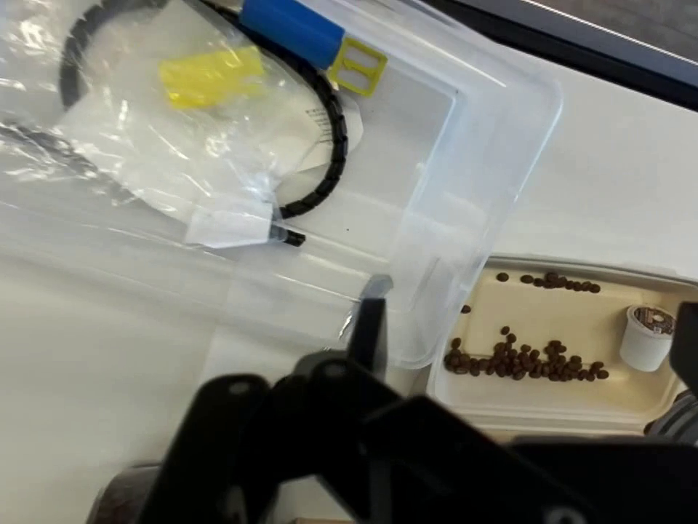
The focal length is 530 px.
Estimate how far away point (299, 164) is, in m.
0.396
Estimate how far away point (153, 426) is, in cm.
46.5
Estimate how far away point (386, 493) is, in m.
0.099
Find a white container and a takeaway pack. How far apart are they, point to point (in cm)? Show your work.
White container: pixel (643, 348), depth ≈ 49.5 cm
Takeaway pack: pixel (548, 404), depth ≈ 52.3 cm
Offset in the image plane ≈ 10.1 cm
Depth offset = 52.3 - 49.5 = 2.8 cm
Total distance = sqrt(offset in the image plane^2 + depth offset^2) = sqrt(10.1^2 + 2.8^2) = 10.5 cm
